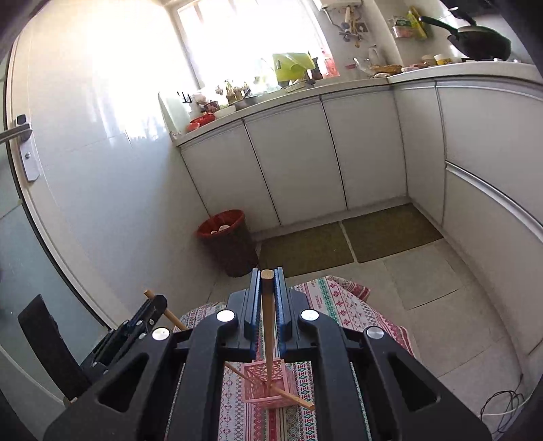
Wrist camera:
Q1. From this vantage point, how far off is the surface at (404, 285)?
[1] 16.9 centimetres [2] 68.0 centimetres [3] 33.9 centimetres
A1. 2

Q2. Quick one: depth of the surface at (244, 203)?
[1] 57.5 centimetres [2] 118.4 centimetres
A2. 2

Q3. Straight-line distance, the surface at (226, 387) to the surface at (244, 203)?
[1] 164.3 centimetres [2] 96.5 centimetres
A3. 2

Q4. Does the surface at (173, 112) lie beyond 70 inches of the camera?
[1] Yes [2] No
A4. 2

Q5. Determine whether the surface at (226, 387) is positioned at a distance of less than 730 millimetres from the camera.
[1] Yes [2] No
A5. 1

